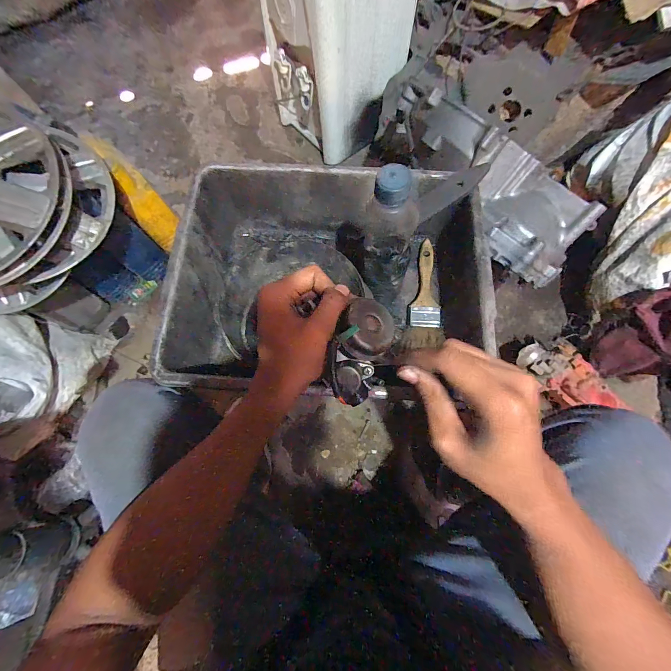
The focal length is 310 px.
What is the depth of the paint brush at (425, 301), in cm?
48.1
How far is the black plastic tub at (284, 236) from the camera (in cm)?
44.0
